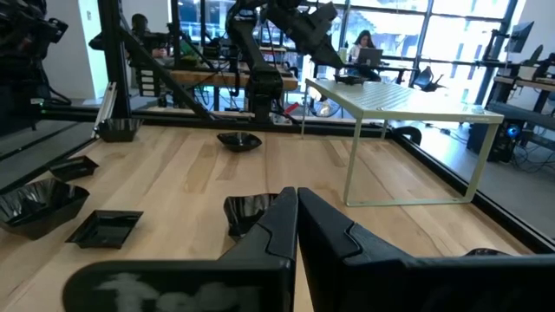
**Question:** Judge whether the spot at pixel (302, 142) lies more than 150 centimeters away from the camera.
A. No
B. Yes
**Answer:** A

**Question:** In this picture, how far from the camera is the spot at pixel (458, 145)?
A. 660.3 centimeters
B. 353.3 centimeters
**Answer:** B

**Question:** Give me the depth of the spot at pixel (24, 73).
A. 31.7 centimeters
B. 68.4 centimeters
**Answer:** B

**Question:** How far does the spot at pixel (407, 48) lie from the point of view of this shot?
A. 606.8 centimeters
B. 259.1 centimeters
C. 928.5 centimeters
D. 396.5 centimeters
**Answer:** D

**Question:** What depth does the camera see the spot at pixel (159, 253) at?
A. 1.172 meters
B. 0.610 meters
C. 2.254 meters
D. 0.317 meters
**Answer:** D

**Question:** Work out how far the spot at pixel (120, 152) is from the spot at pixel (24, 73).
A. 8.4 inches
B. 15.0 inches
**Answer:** B

